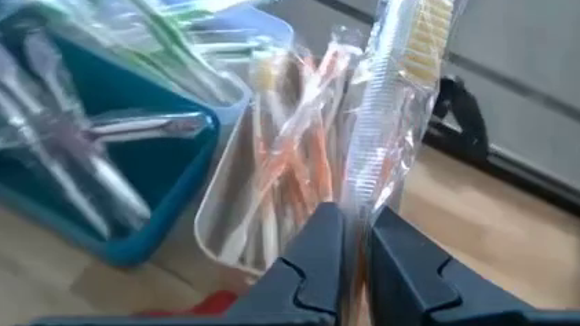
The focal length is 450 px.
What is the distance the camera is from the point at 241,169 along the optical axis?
320 millimetres

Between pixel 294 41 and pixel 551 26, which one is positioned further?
pixel 551 26

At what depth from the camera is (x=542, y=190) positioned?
43.0cm

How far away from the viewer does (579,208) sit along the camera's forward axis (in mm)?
425

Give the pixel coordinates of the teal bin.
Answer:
(30,189)

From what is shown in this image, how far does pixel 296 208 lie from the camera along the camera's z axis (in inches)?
12.80

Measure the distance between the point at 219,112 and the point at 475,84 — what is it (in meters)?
1.701

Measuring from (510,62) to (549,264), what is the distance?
1.794 meters

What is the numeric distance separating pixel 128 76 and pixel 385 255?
337 millimetres

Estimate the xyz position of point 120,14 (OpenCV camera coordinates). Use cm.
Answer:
(-14.8, -13.1, 39.4)

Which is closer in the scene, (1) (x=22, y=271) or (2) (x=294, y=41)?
(1) (x=22, y=271)

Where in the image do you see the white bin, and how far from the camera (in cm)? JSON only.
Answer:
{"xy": [225, 204], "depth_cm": 30.7}

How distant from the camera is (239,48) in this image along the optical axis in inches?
15.92

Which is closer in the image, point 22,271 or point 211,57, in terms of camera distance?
point 22,271

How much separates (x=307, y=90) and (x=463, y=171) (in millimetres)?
196

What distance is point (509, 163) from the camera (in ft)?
1.433

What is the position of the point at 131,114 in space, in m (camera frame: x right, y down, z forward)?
(-0.123, -0.038, 0.355)

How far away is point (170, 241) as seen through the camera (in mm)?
356

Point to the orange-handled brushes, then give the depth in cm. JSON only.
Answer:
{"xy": [302, 149], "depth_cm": 33.3}

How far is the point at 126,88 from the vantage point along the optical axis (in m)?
0.378
